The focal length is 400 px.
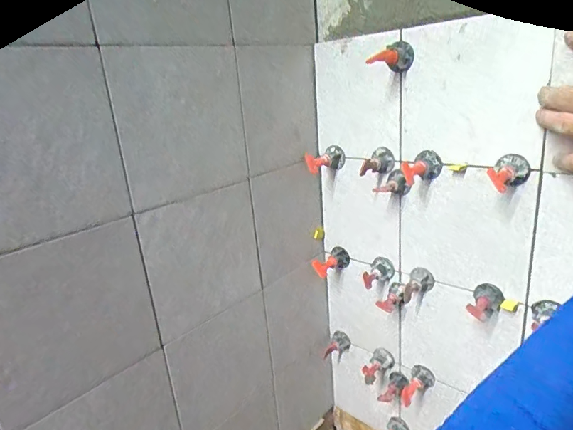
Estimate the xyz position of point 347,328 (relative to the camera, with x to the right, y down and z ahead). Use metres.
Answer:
(0.098, 0.183, 0.649)

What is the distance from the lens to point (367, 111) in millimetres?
508

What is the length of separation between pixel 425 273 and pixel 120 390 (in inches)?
14.71

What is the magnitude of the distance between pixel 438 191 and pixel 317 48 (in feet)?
0.80

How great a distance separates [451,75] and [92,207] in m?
0.39

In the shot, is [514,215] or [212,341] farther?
[212,341]

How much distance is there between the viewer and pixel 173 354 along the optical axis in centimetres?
43.8

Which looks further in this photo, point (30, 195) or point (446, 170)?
point (446, 170)

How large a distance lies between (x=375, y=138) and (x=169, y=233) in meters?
0.28

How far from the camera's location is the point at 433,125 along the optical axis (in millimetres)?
456

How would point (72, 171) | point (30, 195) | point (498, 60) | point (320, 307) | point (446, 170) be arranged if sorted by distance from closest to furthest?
point (30, 195) → point (72, 171) → point (498, 60) → point (446, 170) → point (320, 307)

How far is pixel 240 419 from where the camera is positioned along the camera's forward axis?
21.34 inches

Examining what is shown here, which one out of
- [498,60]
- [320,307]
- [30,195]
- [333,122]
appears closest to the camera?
[30,195]

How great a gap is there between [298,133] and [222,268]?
0.679 feet

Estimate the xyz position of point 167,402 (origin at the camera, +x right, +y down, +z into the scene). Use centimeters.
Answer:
(-13.0, 20.5, 43.9)

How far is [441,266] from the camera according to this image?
502 millimetres

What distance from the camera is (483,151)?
43.0cm

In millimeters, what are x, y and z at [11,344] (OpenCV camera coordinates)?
(-221, 104, 323)

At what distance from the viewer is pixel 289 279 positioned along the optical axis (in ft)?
1.86

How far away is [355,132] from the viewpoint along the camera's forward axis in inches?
20.81

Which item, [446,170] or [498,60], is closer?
[498,60]

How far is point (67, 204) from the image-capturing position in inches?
13.83

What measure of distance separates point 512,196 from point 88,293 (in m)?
0.43
